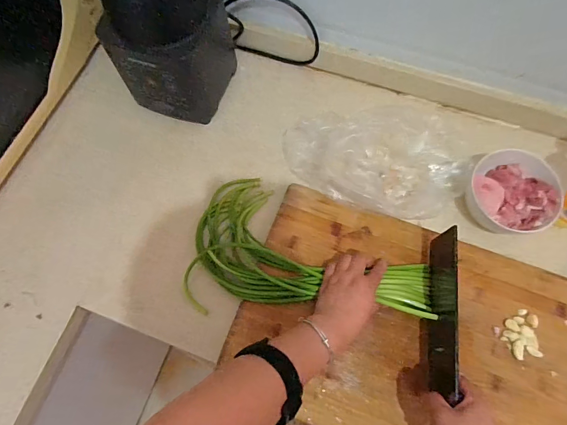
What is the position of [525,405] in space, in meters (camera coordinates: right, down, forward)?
(0.321, 0.256, 0.473)

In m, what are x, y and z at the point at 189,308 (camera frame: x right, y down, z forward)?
(-0.141, 0.145, 0.536)

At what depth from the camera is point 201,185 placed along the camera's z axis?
1.984ft

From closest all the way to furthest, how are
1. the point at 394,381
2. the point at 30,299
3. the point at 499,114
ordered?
the point at 394,381, the point at 30,299, the point at 499,114

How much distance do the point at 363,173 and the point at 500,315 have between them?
284 mm

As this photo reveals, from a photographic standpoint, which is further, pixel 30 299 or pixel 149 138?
pixel 149 138

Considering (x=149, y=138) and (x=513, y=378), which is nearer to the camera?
(x=513, y=378)

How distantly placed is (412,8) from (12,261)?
2.468 feet

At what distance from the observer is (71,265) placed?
56.4 centimetres

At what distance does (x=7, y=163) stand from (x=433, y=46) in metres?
0.728

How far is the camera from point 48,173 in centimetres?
61.6

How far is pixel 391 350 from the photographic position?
0.491 meters

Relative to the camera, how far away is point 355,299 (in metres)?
0.447

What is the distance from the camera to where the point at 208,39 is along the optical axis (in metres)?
0.542

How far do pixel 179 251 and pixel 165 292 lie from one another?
0.218ft

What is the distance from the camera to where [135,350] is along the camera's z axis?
680mm

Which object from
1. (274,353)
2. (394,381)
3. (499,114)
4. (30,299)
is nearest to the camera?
(274,353)

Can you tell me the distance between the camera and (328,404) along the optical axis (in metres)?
0.479

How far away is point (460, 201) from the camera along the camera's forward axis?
1.862 ft

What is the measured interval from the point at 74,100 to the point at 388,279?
62.8 centimetres

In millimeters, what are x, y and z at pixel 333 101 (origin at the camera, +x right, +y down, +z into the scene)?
(92, -203, 653)

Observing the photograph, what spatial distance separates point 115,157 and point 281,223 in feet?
1.076

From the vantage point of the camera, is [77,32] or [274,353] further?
[77,32]
